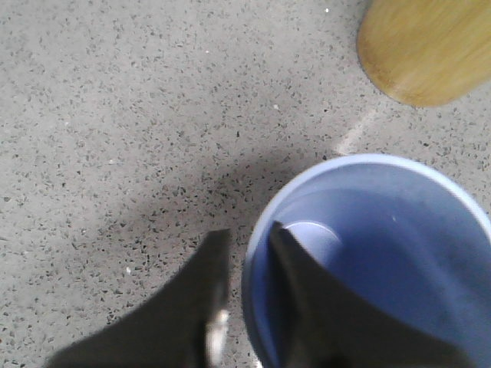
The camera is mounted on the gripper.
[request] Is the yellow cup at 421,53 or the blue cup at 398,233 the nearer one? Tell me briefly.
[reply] Going with the blue cup.
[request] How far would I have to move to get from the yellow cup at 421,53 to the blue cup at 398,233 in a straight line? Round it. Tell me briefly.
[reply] Roughly 9cm in a straight line.
